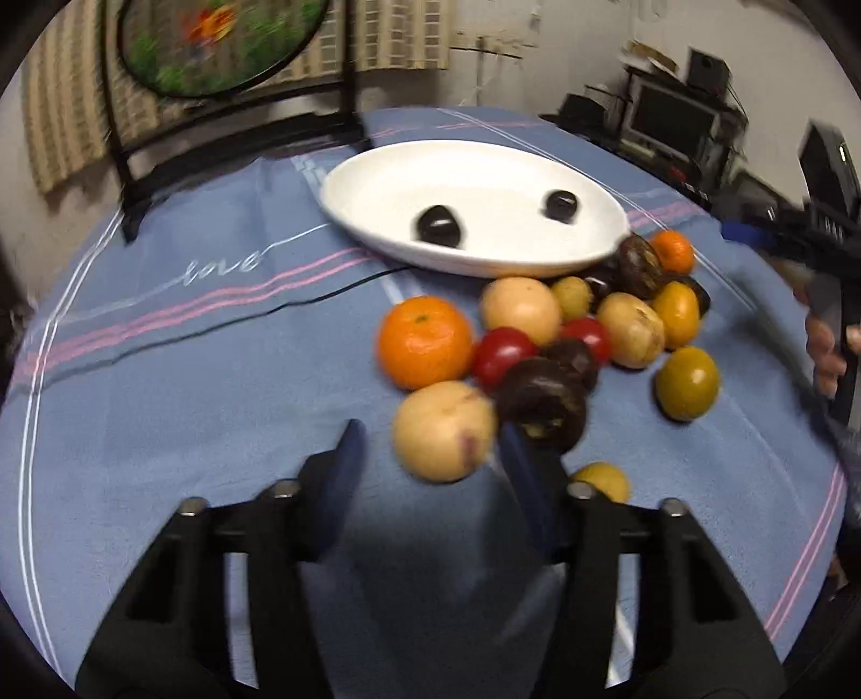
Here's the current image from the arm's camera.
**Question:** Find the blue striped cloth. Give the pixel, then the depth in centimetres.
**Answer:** x=189, y=376, 14.5cm

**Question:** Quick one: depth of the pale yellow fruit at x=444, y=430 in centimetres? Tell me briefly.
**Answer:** 11.3cm from the camera.

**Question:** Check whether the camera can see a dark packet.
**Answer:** no

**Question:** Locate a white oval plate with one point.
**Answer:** x=377, y=182

